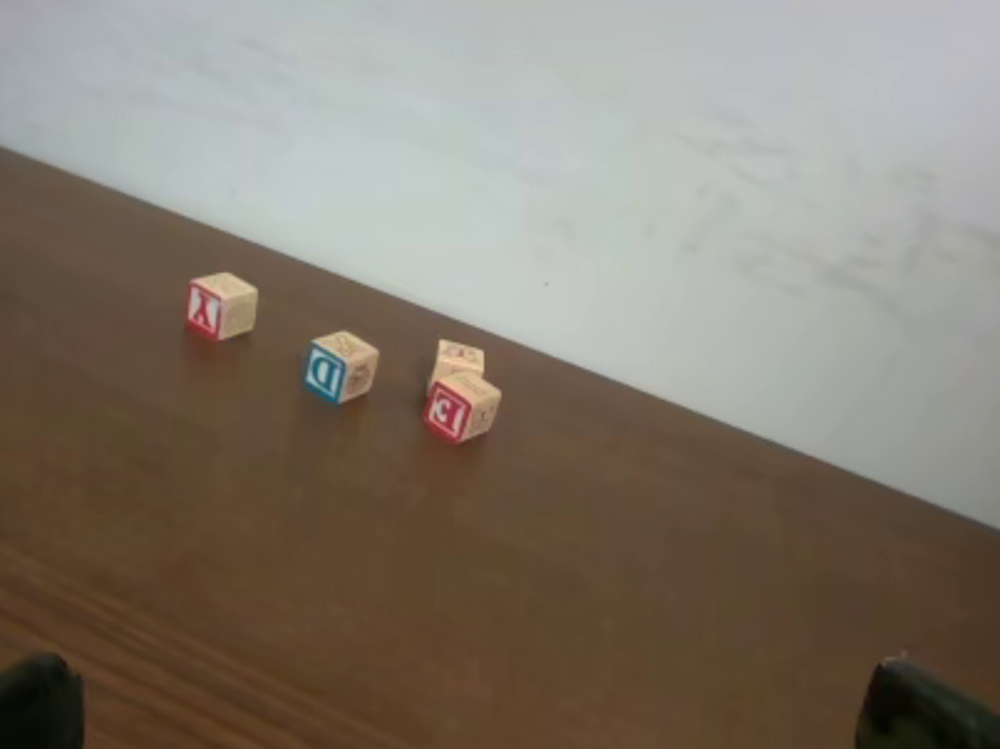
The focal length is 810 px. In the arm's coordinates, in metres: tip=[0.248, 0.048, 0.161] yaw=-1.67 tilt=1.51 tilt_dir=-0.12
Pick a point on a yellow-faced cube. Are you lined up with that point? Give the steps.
Yellow-faced cube: at (460, 358)
Going straight down, the gripper lands: below the picture
Offset right in the picture ≈ 0.033 m
Offset up in the picture ≈ 0.397 m
Picture right, in the arm's axes = (cos(yaw), sin(yaw)) = (cos(-1.67), sin(-1.67)) = (-0.099, -0.995)
Picture up, in the arm's axes = (-sin(yaw), cos(yaw)) = (0.995, -0.099)
Move = offset right × picture right + offset up × picture up = 0.033 × (-0.099, -0.995) + 0.397 × (0.995, -0.099) = (0.392, -0.072) m
Target = tip + move = (0.248, 0.048) + (0.392, -0.072) = (0.640, -0.024) m
Distance to move = √(0.392² + (-0.072)²) = 0.399 m
Lined up (within 0.02 m)? 0.399 ≥ 0.02, so no
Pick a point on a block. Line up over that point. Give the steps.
Block: at (343, 358)
Going straight down, the gripper lands: below the picture
Offset right in the picture ≈ -0.037 m
Offset up in the picture ≈ 0.357 m
Picture right, in the arm's axes = (cos(yaw), sin(yaw)) = (cos(-1.67), sin(-1.67)) = (-0.099, -0.995)
Picture up, in the arm's axes = (-sin(yaw), cos(yaw)) = (0.995, -0.099)
Move = offset right × picture right + offset up × picture up = -0.037 × (-0.099, -0.995) + 0.357 × (0.995, -0.099) = (0.359, 0.001) m
Target = tip + move = (0.248, 0.048) + (0.359, 0.001) = (0.607, 0.049) m
Distance to move = √(0.359² + 0.001²) = 0.359 m
Already lined up (within 0.02 m)? 0.359 ≥ 0.02, so no
